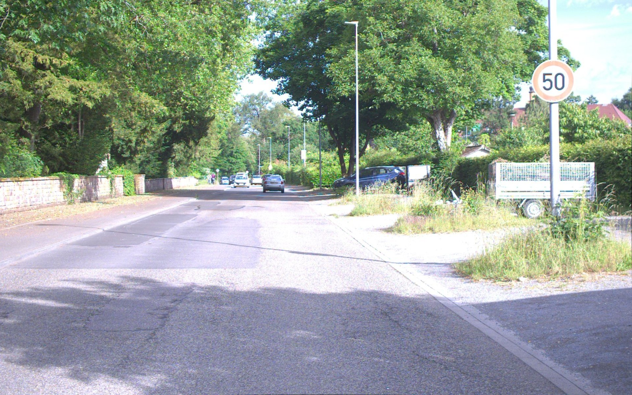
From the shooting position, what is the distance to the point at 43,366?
7757 millimetres

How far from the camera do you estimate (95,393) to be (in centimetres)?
683

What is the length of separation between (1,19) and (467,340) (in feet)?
75.9

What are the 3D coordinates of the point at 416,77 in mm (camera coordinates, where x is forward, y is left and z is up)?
(54010, -4915, 5521)

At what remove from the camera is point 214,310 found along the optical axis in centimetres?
1091

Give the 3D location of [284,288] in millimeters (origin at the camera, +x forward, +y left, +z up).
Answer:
(13137, 342, -1103)

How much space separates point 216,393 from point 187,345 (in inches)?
75.9

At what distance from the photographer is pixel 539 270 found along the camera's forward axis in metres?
14.2

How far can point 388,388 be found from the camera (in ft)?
23.3

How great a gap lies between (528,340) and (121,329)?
11.4 ft

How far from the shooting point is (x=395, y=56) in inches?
2134

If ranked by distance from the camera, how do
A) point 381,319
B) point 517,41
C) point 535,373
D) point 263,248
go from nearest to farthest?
point 535,373 → point 381,319 → point 263,248 → point 517,41

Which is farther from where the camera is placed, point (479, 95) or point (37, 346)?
point (479, 95)

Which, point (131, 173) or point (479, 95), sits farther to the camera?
point (131, 173)

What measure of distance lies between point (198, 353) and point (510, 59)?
154 ft

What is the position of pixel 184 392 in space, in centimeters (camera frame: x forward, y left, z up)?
(690, 79, -121)

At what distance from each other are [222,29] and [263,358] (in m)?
39.3

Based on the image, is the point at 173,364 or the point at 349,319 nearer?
the point at 173,364

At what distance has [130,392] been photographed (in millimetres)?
6907

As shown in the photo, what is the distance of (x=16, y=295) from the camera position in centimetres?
1203

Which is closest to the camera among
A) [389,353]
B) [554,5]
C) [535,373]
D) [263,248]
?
[535,373]

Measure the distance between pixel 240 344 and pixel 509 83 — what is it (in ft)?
188

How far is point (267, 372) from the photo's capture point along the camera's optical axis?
24.9ft
